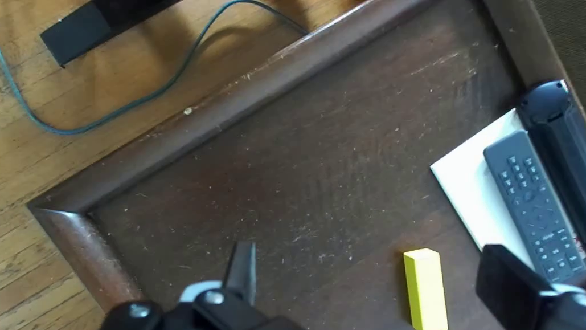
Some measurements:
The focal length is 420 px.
(1) 0.08 m wide hole, the grey-black remote pass or not
True or false?
Solution: True
(2) What's the depth to the white booklet? (Unit: m) No need to be exact.
Solution: 0.44
